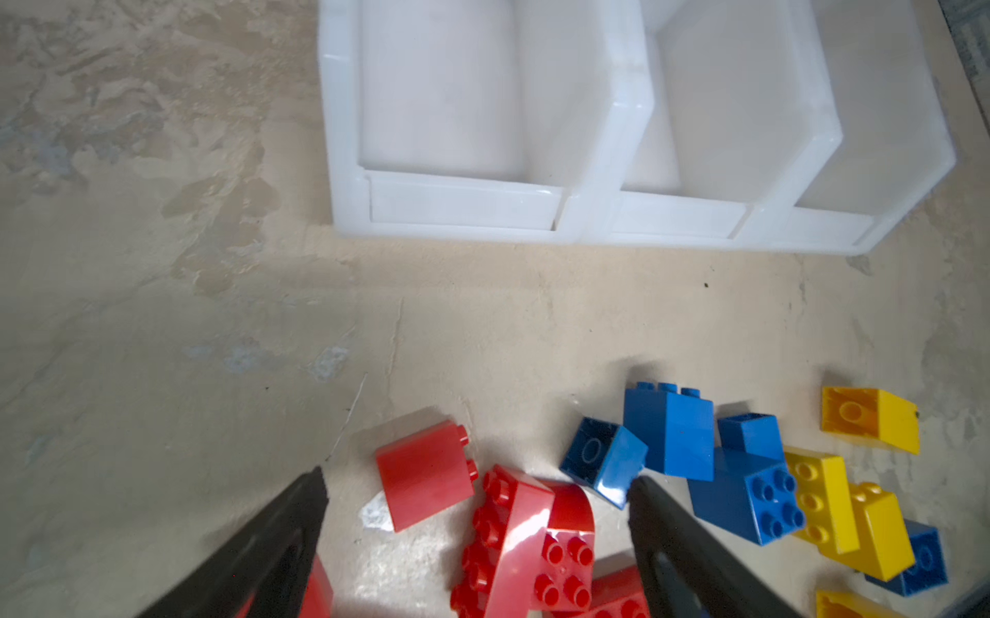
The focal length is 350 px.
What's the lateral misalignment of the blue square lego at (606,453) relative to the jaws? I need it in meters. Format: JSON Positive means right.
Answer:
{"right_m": 0.07}
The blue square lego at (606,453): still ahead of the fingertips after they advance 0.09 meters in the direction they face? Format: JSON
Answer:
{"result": false}
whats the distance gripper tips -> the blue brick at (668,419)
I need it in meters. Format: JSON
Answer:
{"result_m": 0.13}
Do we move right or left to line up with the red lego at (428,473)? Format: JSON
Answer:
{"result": "left"}
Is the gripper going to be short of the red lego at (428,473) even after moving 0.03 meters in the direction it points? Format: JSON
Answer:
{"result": true}
